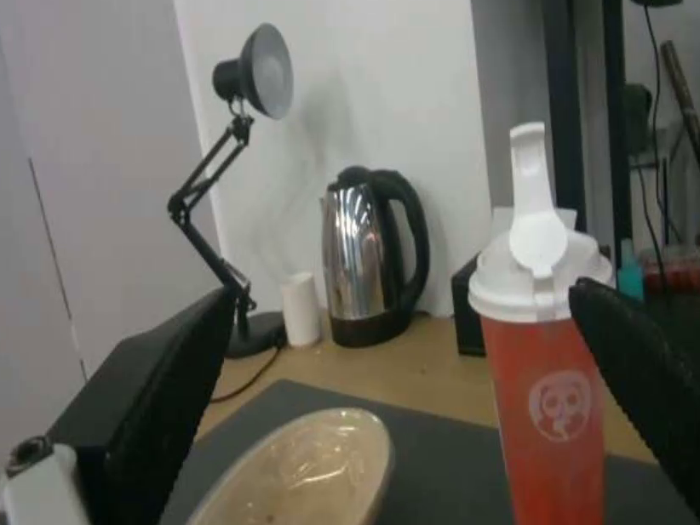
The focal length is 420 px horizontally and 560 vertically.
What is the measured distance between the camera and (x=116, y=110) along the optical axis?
1.11 meters

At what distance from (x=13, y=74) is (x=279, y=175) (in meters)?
0.66

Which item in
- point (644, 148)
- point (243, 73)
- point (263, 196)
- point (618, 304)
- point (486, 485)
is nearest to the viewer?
point (618, 304)

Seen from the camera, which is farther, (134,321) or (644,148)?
(644,148)

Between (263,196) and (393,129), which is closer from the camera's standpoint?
(393,129)

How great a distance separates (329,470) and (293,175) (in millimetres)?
674

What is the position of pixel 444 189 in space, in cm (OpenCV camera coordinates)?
(17.0, -9.9, 73.3)

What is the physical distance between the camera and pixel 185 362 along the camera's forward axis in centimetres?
9.5

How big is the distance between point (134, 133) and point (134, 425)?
121.7 centimetres

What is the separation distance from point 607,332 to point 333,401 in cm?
52.6

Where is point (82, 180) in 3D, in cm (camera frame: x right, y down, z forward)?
(-68.8, -15.9, 108.7)

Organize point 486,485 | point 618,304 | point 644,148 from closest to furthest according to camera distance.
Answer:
1. point 618,304
2. point 486,485
3. point 644,148

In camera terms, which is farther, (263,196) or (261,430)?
(263,196)

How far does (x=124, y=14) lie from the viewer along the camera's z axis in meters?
1.10

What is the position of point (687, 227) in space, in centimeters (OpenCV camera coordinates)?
(182.3, -14.1, 212.2)

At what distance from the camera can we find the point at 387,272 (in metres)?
0.74

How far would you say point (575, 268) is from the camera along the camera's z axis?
23.0 cm

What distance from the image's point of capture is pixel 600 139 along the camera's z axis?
3.699 ft

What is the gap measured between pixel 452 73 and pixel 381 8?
0.560ft

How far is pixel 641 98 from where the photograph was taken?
137.0 cm

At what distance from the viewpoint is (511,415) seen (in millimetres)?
266

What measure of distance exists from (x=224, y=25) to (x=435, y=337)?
0.79 m

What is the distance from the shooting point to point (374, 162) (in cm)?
82.3
